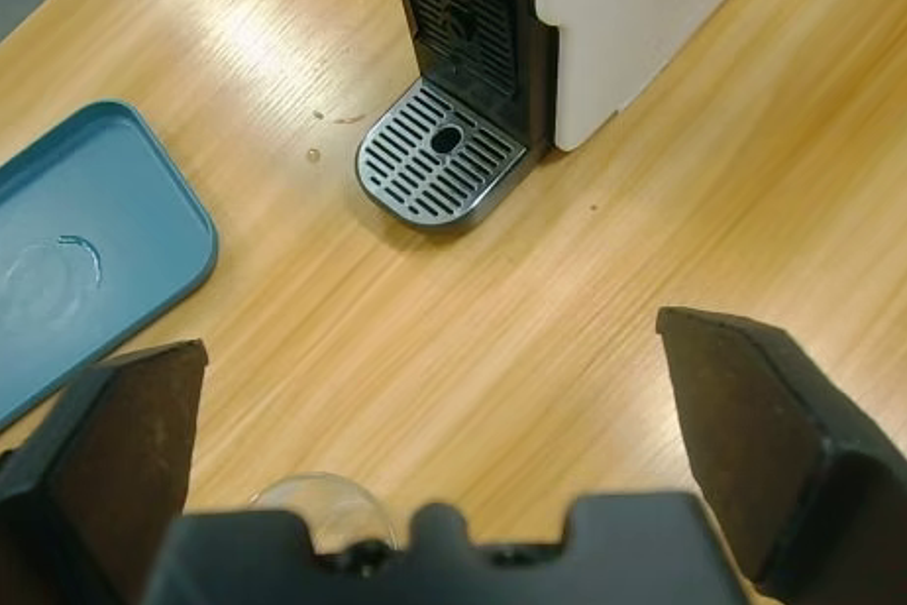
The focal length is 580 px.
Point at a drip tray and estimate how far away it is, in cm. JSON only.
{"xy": [440, 164], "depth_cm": 32.8}
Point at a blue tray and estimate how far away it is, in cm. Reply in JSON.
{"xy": [87, 236], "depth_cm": 38.5}
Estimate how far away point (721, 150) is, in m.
0.330
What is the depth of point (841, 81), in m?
0.329
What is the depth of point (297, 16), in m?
0.407
